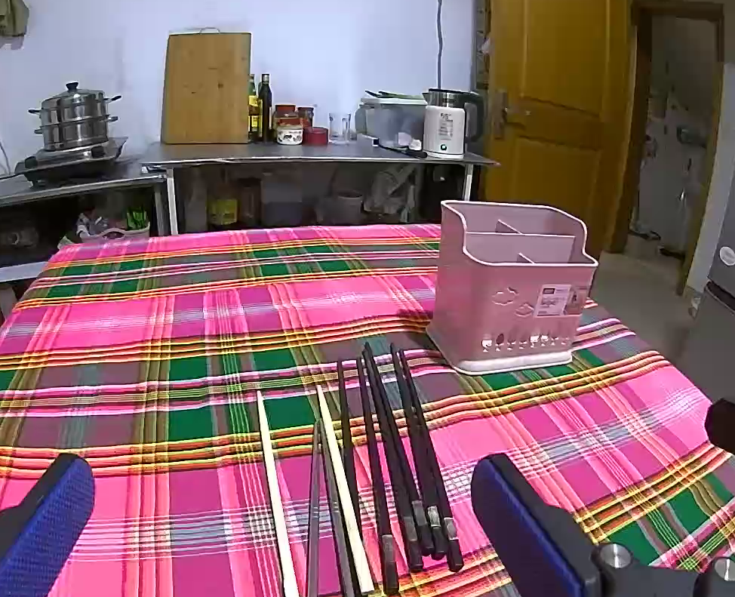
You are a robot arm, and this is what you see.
- the point at (508,280) or the point at (353,124) nearer camera: point at (508,280)
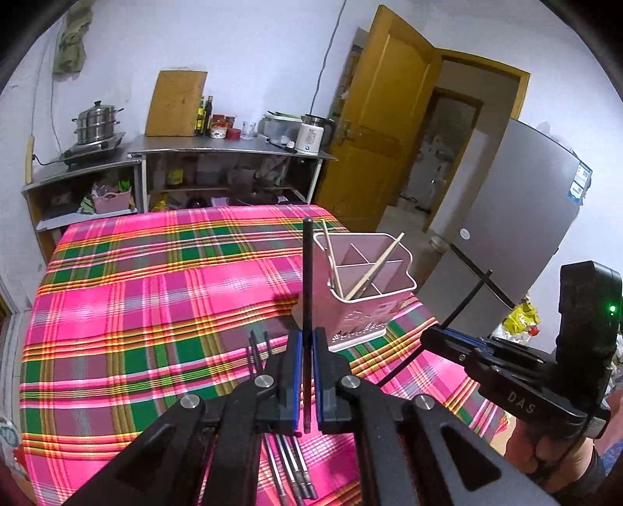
- the point at (364,138) or the point at (481,354) nearer camera: point at (481,354)
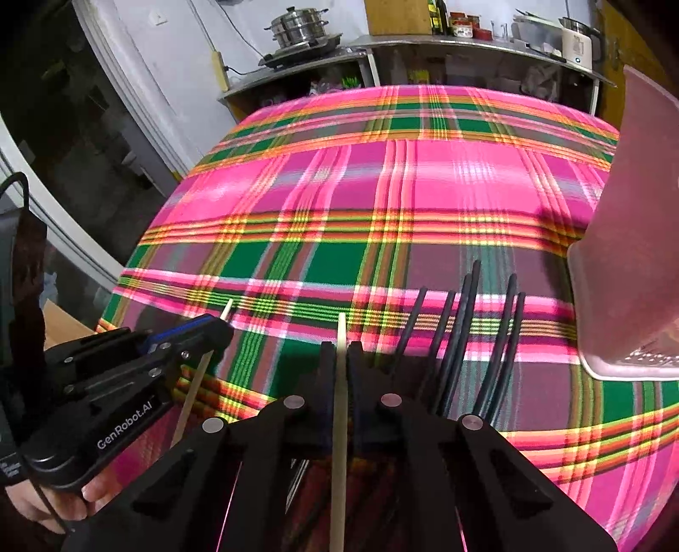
- the point at (141,164) or the point at (268,390) nearer camera: point at (268,390)
